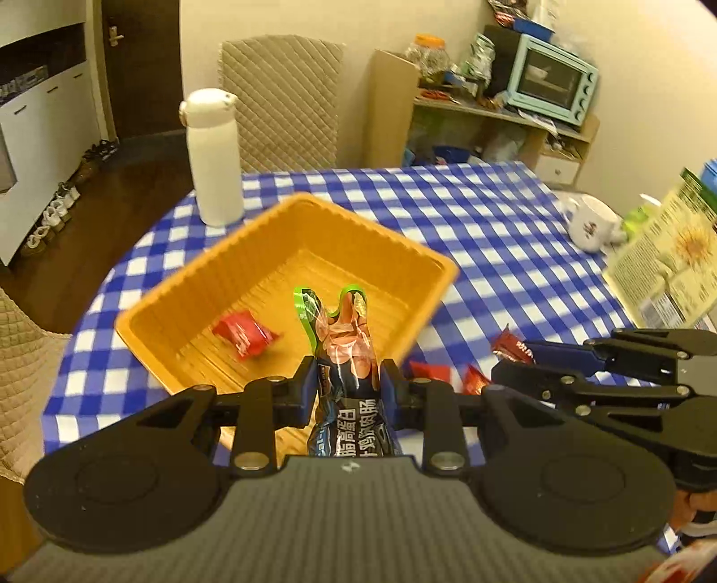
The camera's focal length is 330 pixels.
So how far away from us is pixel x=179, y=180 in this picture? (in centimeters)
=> 190.6
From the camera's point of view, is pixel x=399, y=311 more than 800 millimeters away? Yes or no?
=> no
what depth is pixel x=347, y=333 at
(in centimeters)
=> 15.6
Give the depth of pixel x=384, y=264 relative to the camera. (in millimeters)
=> 375
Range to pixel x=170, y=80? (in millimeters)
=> 2067
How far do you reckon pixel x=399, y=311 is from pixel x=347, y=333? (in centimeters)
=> 22.1
